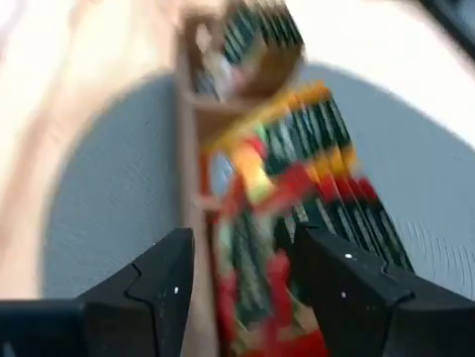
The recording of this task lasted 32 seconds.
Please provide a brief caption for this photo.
Blurred view of colourful packets in a divided box
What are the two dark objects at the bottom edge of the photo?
Black gripper fingers
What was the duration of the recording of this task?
The recording lasted 32 seconds.
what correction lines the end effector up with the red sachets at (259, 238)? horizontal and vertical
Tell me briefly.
Correction is 0.006 m right and 0.014 m down.
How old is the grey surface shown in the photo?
The photo cannot show its age
